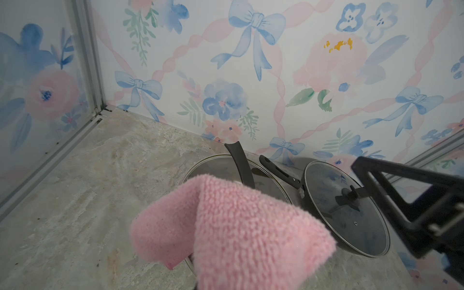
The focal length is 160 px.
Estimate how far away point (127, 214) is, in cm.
36.4
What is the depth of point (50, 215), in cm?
31.6
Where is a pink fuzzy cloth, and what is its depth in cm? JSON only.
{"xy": [258, 244], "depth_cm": 5.3}
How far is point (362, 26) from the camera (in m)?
0.405
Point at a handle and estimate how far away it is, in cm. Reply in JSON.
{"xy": [266, 162], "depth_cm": 46.5}
